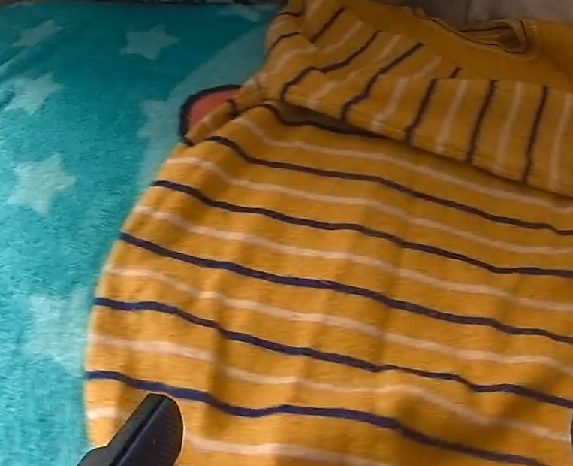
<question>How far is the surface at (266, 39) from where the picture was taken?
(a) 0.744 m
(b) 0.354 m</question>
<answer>(b)</answer>
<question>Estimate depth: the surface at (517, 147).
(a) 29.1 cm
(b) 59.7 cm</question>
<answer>(a)</answer>
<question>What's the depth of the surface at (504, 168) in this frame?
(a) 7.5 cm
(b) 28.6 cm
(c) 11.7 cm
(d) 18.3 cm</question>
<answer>(b)</answer>
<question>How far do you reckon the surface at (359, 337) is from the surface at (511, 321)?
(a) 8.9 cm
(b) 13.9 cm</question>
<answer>(a)</answer>
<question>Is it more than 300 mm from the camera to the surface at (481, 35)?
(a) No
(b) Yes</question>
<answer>(b)</answer>
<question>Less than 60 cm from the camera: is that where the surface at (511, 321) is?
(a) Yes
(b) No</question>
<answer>(a)</answer>
